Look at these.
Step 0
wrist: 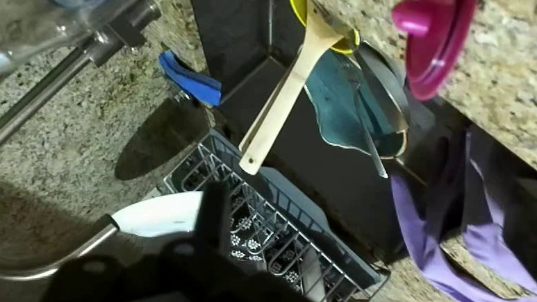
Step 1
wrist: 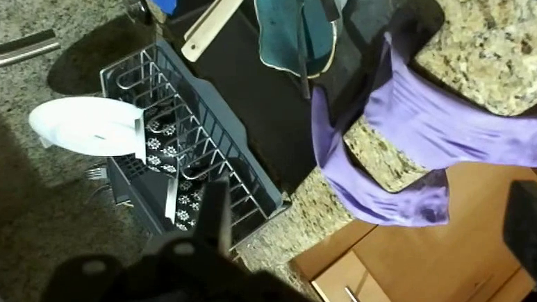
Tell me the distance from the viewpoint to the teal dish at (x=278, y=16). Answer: ~77.4 centimetres.
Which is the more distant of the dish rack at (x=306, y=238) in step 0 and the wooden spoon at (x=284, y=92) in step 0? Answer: The dish rack.
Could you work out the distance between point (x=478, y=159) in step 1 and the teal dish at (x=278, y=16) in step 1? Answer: ~41.9 centimetres.
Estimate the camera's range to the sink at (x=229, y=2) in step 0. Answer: ~67.7 centimetres.
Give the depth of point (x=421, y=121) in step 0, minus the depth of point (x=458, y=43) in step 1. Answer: 30.5 centimetres.
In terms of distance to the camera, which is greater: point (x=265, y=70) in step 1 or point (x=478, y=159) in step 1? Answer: Point (x=265, y=70) in step 1.
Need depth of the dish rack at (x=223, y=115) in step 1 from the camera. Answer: ~85.1 centimetres.
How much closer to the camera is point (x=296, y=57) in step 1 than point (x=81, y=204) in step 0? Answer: 29.8 centimetres.
